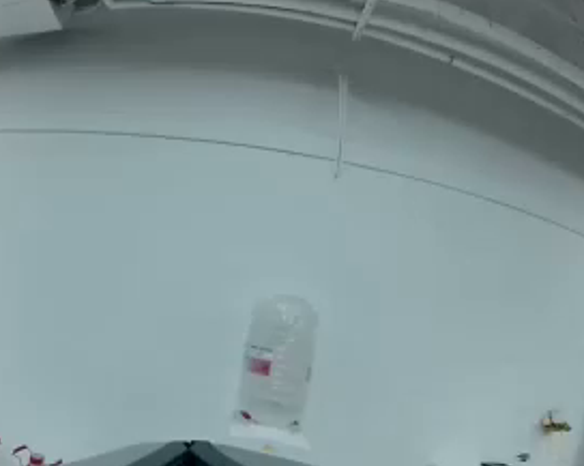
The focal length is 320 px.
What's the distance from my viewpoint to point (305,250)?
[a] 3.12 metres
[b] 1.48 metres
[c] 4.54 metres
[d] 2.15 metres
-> b
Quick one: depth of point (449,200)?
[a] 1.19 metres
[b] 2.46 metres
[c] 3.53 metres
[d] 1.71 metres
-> d
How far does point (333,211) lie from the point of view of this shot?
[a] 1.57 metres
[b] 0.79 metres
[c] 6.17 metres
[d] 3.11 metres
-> a
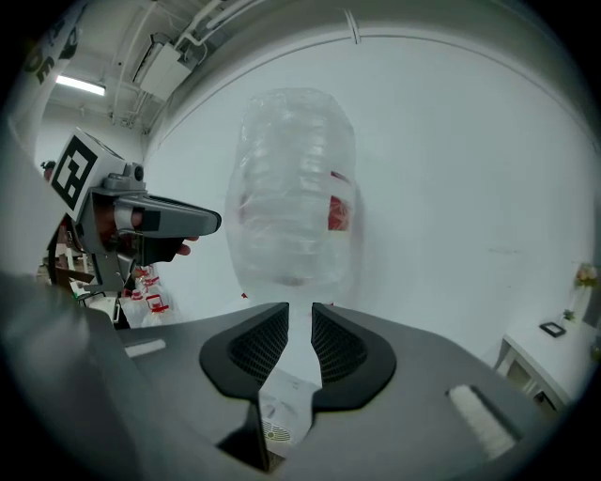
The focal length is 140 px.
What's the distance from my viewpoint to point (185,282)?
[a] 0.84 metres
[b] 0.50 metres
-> a
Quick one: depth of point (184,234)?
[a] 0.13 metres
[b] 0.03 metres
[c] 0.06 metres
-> a
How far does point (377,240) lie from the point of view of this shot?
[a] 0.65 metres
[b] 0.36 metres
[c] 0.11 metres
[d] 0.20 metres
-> b
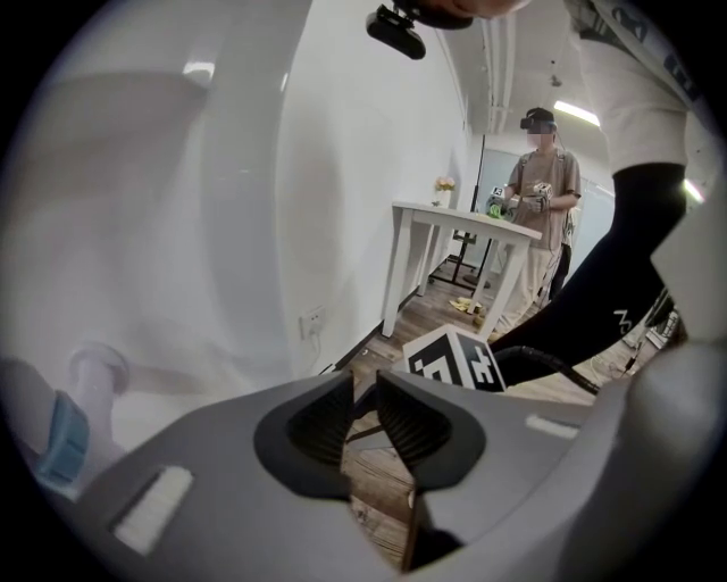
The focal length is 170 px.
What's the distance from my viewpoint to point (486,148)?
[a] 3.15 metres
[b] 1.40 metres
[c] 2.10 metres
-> c
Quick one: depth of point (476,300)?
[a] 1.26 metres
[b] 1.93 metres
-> a
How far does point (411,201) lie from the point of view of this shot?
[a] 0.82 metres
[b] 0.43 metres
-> a
